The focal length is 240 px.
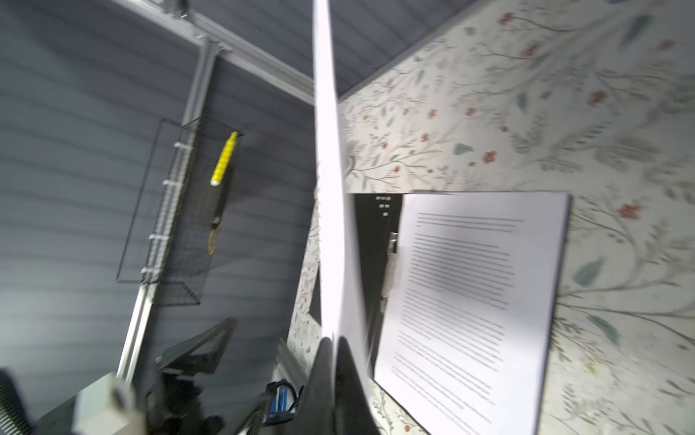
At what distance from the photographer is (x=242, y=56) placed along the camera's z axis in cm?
66.3

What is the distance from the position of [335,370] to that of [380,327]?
0.381 m

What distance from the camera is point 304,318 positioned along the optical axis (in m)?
0.660

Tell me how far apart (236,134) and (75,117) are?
326 millimetres

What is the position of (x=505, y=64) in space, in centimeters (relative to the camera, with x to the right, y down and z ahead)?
(23.6, -19.1, 33.6)

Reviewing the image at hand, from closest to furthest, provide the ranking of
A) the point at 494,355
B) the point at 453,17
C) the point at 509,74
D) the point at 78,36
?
the point at 494,355
the point at 509,74
the point at 453,17
the point at 78,36

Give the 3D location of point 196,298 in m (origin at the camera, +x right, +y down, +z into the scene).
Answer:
(-0.343, 0.200, 0.604)

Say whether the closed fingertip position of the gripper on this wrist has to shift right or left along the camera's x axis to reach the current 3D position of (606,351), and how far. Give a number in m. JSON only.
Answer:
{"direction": "right", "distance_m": 0.234}

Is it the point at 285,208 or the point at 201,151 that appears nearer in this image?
the point at 201,151

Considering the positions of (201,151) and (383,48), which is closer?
(383,48)

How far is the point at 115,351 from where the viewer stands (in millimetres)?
548

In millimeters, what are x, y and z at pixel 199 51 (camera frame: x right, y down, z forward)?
(-345, -382, 620)

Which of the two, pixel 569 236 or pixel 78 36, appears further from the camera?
pixel 78 36

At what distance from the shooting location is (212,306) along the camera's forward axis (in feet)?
2.184

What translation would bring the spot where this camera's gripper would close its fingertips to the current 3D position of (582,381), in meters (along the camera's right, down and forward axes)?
(0.221, 0.090, 0.122)

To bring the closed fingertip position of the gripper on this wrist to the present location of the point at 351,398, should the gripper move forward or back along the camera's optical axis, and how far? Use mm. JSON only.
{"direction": "back", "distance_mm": 29}

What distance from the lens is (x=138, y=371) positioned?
58.2cm

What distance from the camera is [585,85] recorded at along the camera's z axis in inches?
10.16

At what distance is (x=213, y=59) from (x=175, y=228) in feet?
1.352

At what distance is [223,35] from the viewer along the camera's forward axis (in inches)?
24.54

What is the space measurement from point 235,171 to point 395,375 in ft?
1.947

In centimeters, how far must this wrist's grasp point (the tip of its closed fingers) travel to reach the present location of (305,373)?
60.3

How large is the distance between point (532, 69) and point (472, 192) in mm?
156

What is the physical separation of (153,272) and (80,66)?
1.432 feet

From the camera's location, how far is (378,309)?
1.438ft

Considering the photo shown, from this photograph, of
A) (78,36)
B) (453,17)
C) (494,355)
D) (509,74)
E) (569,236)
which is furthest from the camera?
(78,36)

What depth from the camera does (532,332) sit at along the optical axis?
0.822ft
